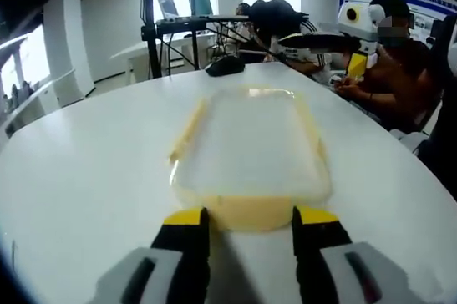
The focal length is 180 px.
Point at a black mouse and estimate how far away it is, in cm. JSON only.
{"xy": [228, 65], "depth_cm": 39.0}
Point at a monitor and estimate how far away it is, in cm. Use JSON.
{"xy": [204, 8], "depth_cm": 104.2}
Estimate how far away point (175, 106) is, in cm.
26.9
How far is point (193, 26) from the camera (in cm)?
43.1
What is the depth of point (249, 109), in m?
0.253
